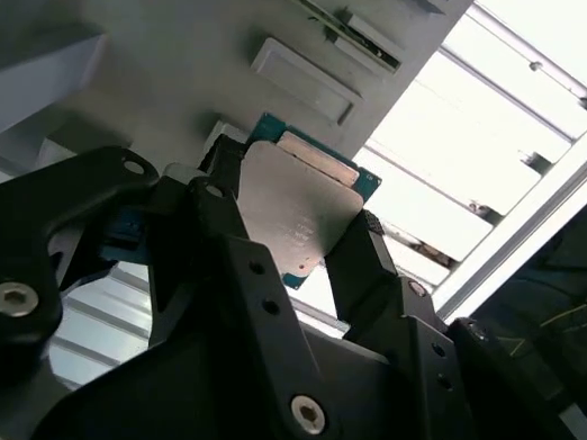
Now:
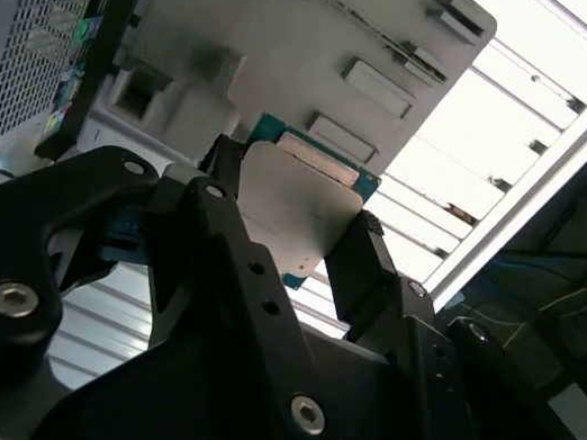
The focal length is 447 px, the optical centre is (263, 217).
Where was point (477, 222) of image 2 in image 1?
[456, 264]
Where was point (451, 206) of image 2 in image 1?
[420, 242]
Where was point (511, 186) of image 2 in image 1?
[501, 217]
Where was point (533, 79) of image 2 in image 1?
[533, 67]
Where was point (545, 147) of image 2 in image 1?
[550, 164]
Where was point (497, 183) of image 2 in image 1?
[483, 213]
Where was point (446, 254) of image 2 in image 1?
hidden
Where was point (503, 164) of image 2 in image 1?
[492, 190]
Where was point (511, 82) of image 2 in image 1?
[501, 73]
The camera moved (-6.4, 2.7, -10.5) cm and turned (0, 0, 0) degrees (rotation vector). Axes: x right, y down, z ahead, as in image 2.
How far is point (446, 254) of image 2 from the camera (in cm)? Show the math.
In image 1: hidden, so can't triangulate
Depth by eye ~ 41.2 cm
